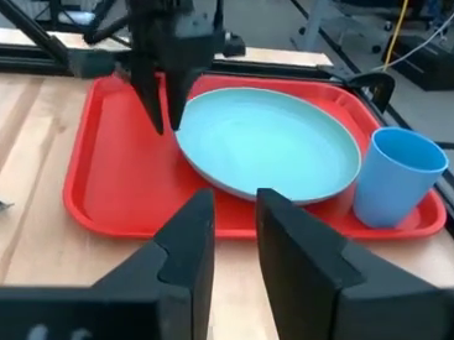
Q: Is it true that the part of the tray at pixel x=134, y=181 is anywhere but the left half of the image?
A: No.
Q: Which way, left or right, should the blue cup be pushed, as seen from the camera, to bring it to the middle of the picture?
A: Left.
